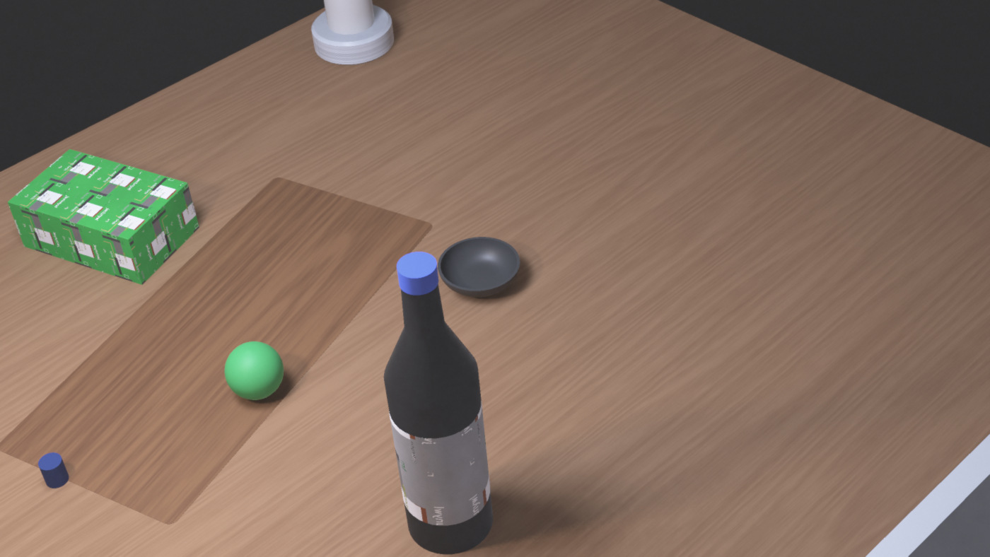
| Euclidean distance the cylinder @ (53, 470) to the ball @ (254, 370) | 0.20 m. |
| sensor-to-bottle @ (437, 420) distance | 1.11 m. |
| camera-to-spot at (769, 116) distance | 1.67 m. |
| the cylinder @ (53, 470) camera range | 1.29 m. |
